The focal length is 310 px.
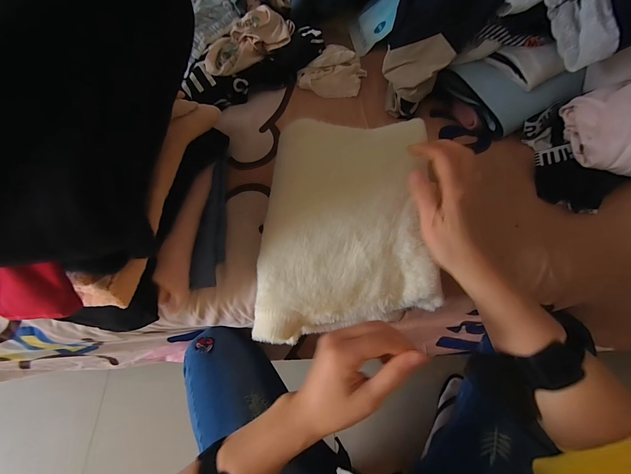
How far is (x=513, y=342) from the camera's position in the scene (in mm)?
294

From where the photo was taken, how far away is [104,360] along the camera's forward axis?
58.7 cm

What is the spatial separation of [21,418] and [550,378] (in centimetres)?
151.5

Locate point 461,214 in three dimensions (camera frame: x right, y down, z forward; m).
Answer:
(0.141, -0.022, 0.296)

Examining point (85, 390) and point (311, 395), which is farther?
point (85, 390)

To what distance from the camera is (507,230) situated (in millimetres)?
429

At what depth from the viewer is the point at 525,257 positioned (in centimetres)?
41.5

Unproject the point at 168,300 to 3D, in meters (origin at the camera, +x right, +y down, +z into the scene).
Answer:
(-0.183, 0.079, 0.380)

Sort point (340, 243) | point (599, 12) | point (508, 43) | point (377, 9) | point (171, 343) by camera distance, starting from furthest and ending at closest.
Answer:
point (377, 9)
point (171, 343)
point (508, 43)
point (599, 12)
point (340, 243)

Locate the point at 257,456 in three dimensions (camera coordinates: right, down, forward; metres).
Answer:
(-0.051, 0.194, 0.271)

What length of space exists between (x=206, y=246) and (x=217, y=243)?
0.016m

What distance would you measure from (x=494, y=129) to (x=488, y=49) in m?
0.122

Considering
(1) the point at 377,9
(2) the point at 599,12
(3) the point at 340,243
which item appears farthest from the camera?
(1) the point at 377,9

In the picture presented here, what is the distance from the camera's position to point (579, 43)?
15.90 inches

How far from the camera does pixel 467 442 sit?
434 millimetres

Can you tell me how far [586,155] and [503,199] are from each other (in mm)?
110

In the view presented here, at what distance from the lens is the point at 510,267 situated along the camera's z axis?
417mm

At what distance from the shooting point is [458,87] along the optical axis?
50.3 cm

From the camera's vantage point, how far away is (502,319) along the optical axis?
0.961 ft

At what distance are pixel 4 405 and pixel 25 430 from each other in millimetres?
119

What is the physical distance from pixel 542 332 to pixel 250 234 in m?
0.361

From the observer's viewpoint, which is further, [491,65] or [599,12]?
[491,65]

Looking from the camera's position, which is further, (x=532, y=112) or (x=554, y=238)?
(x=532, y=112)
